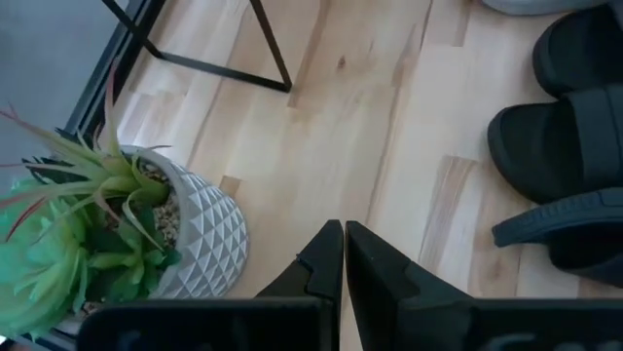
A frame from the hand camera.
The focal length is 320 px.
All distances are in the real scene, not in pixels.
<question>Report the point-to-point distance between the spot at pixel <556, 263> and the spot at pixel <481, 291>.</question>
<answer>~6.3 cm</answer>
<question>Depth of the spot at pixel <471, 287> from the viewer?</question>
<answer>Approximately 28.0 cm.</answer>
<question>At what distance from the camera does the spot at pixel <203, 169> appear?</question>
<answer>The camera is 35.8 cm from the spot at pixel <203, 169>.</answer>
